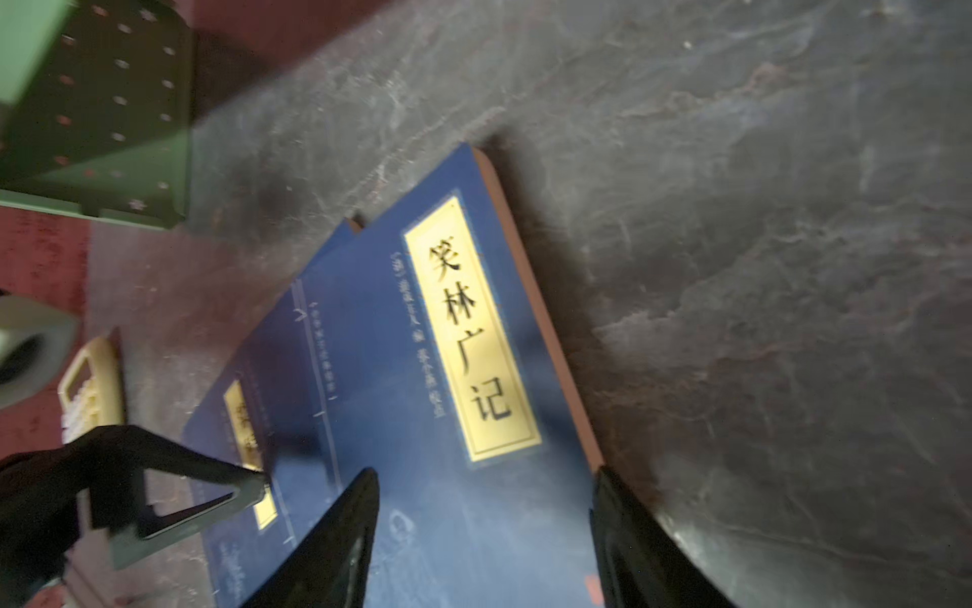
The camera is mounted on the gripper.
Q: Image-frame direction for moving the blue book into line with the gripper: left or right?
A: Right.
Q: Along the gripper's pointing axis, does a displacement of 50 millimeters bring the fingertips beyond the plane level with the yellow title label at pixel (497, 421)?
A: Yep.
